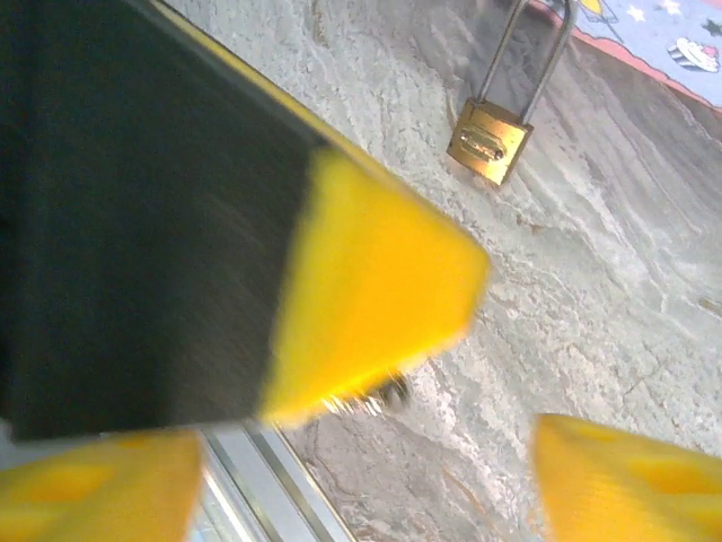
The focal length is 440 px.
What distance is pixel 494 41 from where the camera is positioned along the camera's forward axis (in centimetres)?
19.8

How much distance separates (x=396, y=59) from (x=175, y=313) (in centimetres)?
20.5

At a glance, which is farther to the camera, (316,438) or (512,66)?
(316,438)

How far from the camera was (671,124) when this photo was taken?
6.67 inches

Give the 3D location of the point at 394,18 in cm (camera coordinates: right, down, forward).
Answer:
(1.6, -12.7, 21.9)

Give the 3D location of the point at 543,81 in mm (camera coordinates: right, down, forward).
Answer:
(78, -82, 188)

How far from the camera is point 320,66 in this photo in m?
0.237

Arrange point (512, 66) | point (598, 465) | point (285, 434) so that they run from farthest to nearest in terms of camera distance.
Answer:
point (285, 434)
point (512, 66)
point (598, 465)

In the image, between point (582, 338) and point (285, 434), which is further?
point (285, 434)

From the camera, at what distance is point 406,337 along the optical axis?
0.205 feet

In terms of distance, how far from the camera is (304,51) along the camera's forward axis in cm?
24.2

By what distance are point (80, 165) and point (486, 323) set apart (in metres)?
0.179

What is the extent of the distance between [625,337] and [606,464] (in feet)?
0.416

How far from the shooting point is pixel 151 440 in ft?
0.260

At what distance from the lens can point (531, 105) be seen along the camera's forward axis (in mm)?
189

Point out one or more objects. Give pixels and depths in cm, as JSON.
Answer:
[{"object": "padlock", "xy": [491, 140], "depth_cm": 18.1}, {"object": "tin", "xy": [660, 38], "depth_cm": 14.6}]

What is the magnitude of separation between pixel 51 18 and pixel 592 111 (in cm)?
19.2

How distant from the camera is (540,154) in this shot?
0.190 metres
